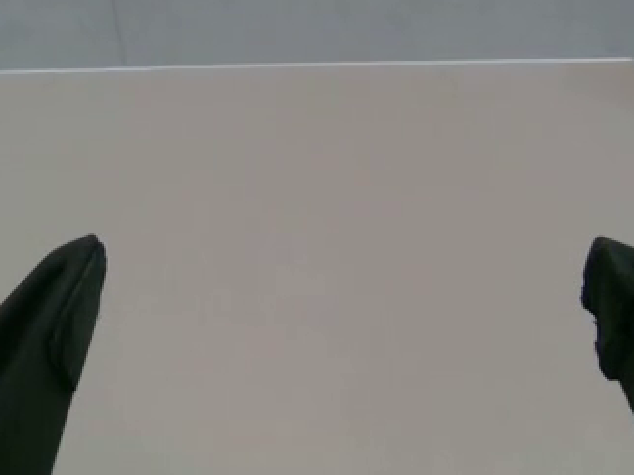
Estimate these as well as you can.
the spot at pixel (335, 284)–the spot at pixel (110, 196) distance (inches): 8
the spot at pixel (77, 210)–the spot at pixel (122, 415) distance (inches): 8
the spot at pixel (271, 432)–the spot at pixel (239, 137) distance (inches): 12
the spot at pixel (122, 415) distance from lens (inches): 14
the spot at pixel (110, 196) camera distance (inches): 20
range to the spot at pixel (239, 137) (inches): 23
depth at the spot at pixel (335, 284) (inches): 17
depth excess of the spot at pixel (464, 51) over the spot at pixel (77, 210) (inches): 12
